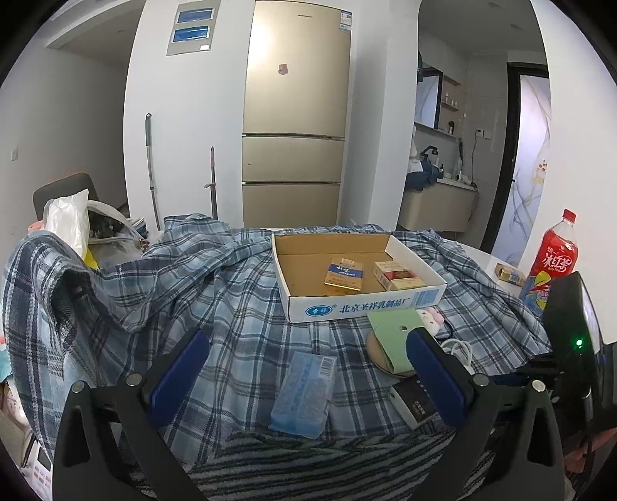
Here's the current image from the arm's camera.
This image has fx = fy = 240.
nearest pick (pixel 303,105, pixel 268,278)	pixel 268,278
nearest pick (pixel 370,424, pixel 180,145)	pixel 370,424
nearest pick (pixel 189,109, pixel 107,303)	pixel 107,303
